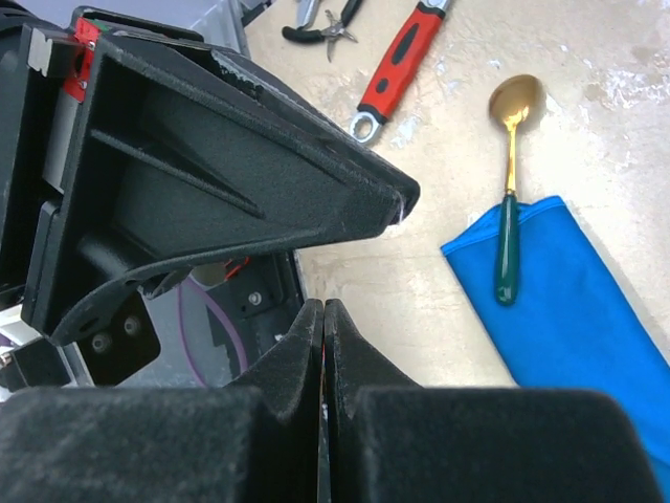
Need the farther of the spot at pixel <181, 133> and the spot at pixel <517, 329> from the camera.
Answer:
spot at pixel <517, 329>
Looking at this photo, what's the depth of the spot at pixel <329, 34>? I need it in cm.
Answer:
47.1
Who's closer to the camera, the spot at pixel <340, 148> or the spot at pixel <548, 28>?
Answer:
spot at pixel <340, 148>
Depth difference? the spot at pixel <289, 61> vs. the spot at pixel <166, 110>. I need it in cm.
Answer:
38.6
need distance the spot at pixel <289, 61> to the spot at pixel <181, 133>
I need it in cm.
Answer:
42.5
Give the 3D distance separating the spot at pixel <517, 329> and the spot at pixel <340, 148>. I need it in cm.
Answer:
26.1
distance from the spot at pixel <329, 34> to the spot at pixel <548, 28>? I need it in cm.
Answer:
21.2
